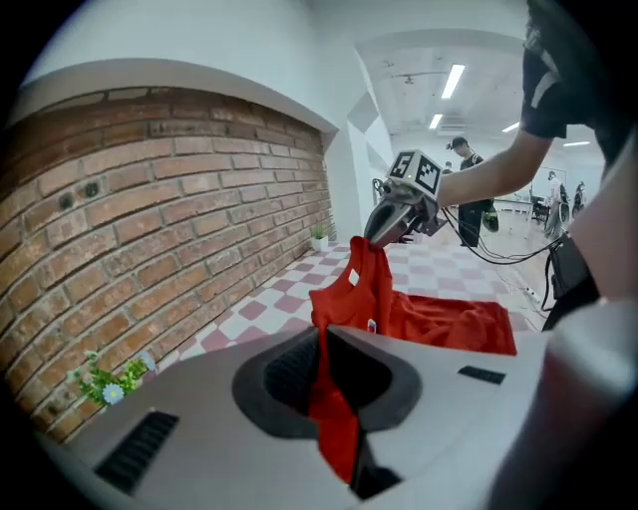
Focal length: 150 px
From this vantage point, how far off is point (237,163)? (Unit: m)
0.423 meters from the camera.

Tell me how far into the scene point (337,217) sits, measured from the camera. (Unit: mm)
Its depth is about 1032 millimeters.

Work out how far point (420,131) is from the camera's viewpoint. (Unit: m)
That's 3.733 meters.

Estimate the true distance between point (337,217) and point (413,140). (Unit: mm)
My estimate is 5657 millimeters.

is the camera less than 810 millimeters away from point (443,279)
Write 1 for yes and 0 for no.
1

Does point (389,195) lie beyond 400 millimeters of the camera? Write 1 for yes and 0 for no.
0

